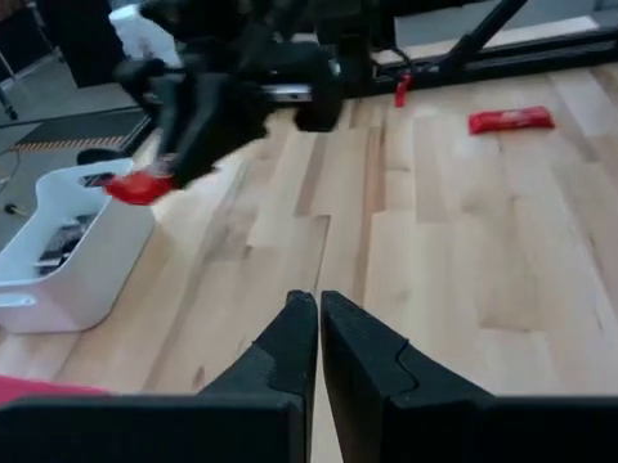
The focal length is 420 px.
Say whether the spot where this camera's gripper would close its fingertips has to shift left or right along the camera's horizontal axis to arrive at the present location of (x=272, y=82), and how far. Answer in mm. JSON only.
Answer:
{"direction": "left", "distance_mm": 26}

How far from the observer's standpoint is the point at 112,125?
3198mm

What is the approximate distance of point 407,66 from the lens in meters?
0.642

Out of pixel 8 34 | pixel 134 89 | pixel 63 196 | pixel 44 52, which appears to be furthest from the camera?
pixel 44 52

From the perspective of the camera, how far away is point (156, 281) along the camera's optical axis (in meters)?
0.431

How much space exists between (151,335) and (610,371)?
1.161 ft

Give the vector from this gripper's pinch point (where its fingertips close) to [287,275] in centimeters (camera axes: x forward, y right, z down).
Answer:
(28.8, -2.3, 2.2)

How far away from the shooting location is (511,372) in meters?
0.289

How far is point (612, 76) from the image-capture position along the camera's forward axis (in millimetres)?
547

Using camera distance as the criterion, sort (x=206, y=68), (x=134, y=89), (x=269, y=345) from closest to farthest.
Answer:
1. (x=269, y=345)
2. (x=206, y=68)
3. (x=134, y=89)

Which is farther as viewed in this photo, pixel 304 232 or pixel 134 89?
pixel 304 232

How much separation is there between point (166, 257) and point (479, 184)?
344mm

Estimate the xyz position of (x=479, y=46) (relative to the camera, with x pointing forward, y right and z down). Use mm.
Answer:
(587, 232, -253)

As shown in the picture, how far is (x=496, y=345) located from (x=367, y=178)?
9.63 inches

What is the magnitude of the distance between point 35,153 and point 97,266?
340.7 cm

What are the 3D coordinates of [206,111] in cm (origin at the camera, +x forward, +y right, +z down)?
(26.8, -6.7, -7.8)

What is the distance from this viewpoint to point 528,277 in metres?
0.344

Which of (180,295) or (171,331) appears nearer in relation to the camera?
(171,331)

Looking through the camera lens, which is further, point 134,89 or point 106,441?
point 134,89

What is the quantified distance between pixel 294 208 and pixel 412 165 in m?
0.146

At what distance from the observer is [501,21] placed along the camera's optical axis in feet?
1.846

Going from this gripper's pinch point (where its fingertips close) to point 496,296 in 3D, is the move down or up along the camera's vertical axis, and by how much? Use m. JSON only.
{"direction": "down", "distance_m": 0.031}

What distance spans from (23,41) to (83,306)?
5.507 m

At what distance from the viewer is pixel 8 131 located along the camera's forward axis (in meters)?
3.583

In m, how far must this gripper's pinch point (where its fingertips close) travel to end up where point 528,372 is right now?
0.240

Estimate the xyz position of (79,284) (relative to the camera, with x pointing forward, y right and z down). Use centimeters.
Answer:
(36.7, -21.1, 4.9)

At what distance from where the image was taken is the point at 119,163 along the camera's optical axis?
483 mm
